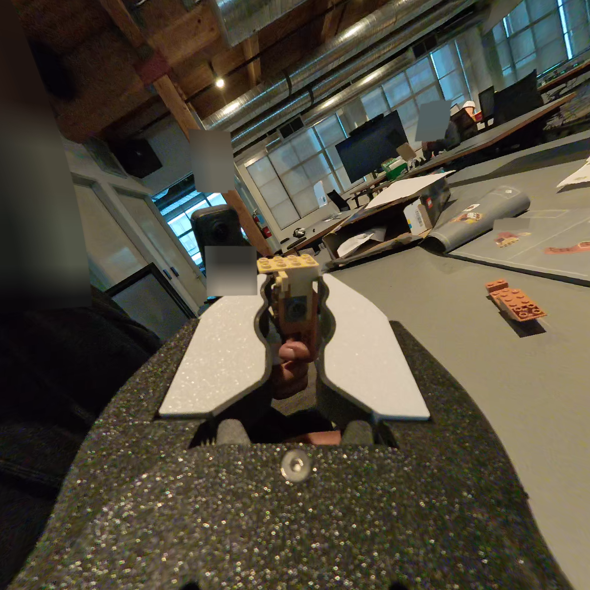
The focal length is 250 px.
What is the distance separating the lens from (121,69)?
2618mm

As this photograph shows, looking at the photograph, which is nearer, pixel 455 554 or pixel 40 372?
pixel 455 554

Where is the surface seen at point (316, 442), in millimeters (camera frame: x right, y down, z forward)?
(17, 116, 195)

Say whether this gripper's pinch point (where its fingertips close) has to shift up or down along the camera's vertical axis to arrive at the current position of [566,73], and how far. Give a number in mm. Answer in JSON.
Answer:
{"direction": "up", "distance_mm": 2746}

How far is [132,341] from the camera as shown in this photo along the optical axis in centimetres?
29.7

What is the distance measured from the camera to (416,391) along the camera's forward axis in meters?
0.069

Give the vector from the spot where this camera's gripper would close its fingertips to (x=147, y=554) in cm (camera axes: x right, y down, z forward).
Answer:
(-2.3, 5.0, -10.5)

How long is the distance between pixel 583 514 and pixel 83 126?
4139mm

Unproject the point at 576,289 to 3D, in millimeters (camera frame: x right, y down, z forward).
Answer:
(236, -5, 207)

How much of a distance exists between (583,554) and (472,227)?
1.189ft

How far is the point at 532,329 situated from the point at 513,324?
0.046 ft

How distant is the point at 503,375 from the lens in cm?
17.6

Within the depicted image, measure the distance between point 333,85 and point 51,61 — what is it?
4.526 metres

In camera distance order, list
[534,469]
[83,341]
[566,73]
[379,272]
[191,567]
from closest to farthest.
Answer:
1. [191,567]
2. [534,469]
3. [83,341]
4. [379,272]
5. [566,73]

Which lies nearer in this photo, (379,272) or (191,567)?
(191,567)

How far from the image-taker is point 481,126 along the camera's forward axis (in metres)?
4.473

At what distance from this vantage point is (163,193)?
4.588 metres

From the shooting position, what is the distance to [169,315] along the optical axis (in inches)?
32.92

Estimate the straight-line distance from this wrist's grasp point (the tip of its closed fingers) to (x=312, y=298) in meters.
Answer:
0.016

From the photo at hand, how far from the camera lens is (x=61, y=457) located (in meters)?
0.164

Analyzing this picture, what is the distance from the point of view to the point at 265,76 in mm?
4548

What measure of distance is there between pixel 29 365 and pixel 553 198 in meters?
0.640

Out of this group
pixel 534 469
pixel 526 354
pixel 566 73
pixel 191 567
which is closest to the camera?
pixel 191 567

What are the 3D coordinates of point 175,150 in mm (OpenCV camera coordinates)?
(-1986, -2397, 4096)

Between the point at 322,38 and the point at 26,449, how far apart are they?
590.3cm

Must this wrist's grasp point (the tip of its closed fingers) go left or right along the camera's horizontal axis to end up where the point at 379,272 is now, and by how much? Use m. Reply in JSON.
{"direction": "right", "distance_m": 0.158}
